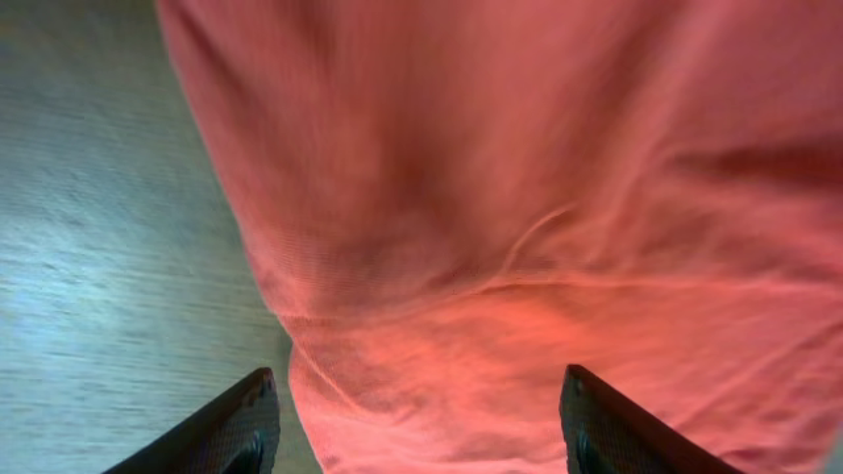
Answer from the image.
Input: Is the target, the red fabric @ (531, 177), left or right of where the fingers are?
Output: right
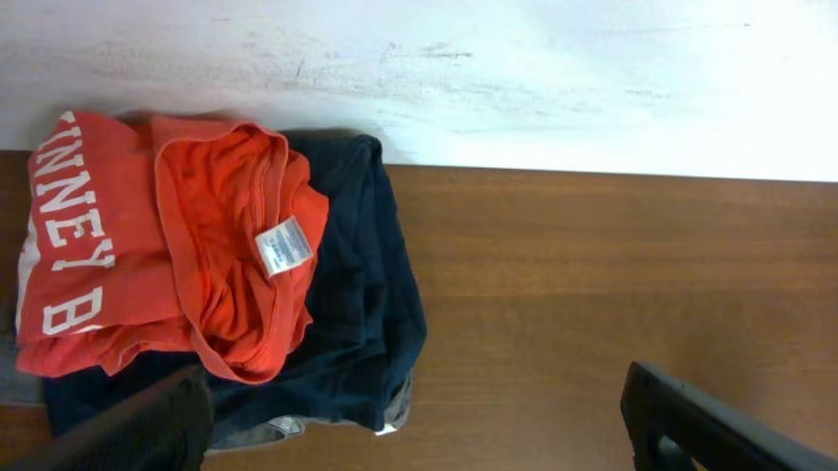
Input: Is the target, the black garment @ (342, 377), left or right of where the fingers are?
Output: left
